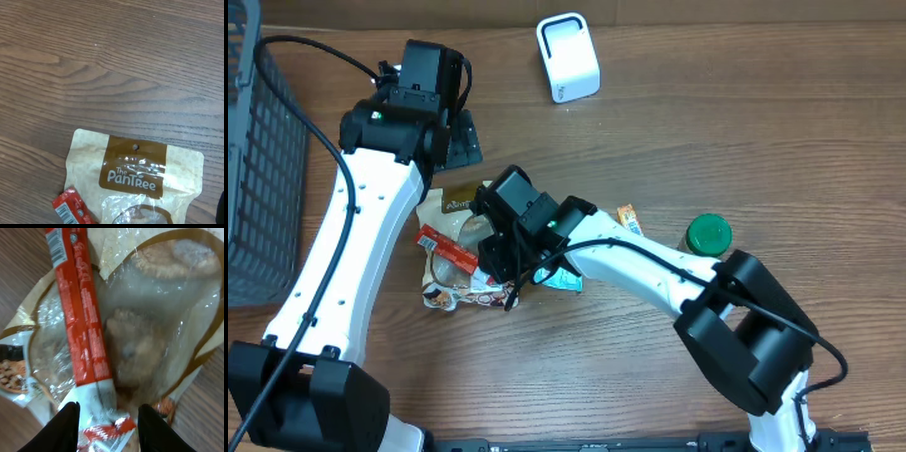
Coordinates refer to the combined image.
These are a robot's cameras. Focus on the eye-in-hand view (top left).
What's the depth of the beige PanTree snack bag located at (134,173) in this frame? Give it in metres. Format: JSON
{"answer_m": 0.279}
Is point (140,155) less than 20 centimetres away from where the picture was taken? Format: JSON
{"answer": false}
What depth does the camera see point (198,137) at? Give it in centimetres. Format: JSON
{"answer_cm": 29.1}
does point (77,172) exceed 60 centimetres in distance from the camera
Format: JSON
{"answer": false}
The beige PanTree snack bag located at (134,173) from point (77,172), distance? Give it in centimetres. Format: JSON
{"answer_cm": 7.0}
